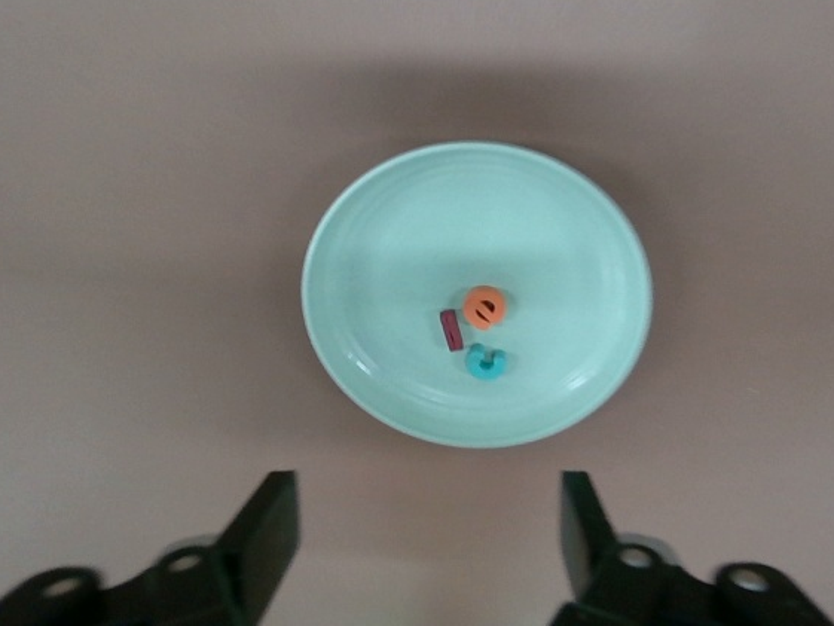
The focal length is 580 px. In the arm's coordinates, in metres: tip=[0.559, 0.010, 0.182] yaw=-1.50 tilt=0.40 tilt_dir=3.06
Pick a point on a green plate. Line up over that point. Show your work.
Green plate: at (449, 217)
Spot straight below the gripper: (466, 231)
Gap right in the image ≈ -0.008 m
Gap up in the image ≈ 0.008 m
Image right, in the arm's axes = (cos(yaw), sin(yaw)) = (cos(-1.50), sin(-1.50)) = (0.071, -0.997)
Image up, in the arm's axes = (-sin(yaw), cos(yaw)) = (0.997, 0.071)
Move = gap right × image right + gap up × image up = -0.008 × (0.071, -0.997) + 0.008 × (0.997, 0.071) = (0.007, 0.009) m
Goal = tip + move = (0.559, 0.010) + (0.007, 0.009) = (0.566, 0.019) m
Length of the move = √(0.007² + 0.009²) = 0.011 m
Lined up before moving (within 0.02 m)? 0.011 < 0.02, so yes
